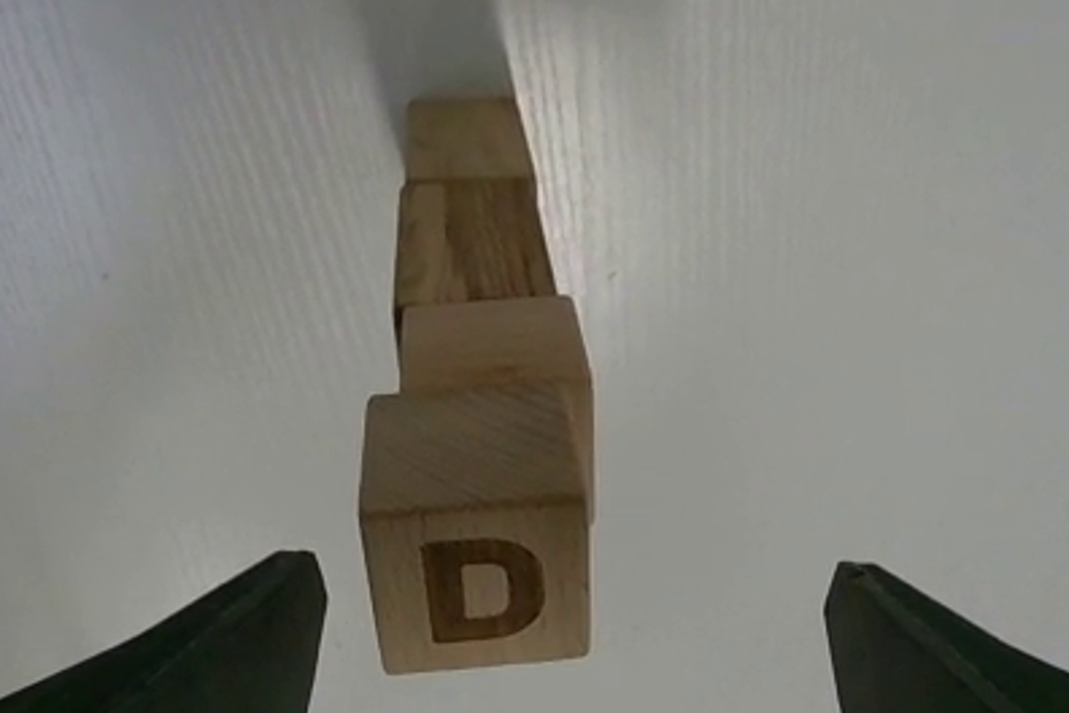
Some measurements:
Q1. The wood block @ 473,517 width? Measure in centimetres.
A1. approximately 2.9 centimetres

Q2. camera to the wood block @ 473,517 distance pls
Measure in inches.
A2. approximately 5.4 inches

